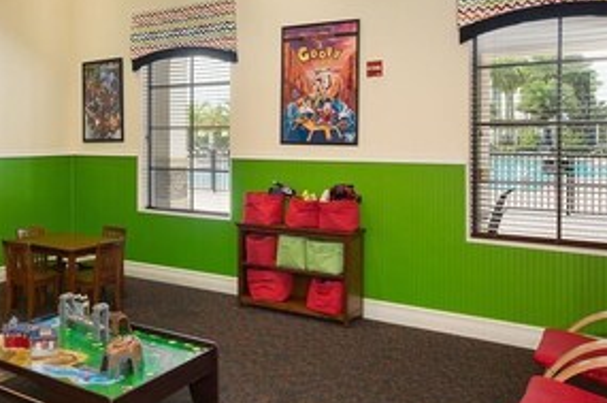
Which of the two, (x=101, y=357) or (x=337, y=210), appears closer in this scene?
(x=101, y=357)

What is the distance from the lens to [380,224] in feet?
17.3

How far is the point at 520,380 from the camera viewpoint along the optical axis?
4.18m

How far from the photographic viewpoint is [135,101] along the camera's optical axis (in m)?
6.27

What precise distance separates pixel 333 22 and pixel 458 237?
6.45 feet

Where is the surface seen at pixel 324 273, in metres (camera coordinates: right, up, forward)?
(0.13, -0.56, 5.13)

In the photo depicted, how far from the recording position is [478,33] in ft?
15.7

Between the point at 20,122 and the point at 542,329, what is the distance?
495 cm

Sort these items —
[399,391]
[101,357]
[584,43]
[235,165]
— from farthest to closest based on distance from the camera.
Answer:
[235,165], [584,43], [399,391], [101,357]

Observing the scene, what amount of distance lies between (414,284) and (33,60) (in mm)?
4300

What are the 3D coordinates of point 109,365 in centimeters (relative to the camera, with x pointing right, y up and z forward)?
(-90, -75, 286)

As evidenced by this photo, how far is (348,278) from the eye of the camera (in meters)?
5.09

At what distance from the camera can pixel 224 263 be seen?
5.94 metres

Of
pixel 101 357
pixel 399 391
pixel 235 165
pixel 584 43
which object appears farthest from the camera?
pixel 235 165

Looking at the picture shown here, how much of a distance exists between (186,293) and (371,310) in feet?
5.53

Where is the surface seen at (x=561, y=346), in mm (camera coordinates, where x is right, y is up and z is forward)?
(1269, -726, 3588)

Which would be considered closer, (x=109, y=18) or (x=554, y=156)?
(x=554, y=156)

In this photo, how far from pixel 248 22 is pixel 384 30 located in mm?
1276

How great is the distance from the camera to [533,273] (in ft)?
15.7

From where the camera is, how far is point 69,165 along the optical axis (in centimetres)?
671

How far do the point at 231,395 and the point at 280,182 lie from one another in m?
2.37

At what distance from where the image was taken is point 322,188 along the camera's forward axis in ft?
18.0
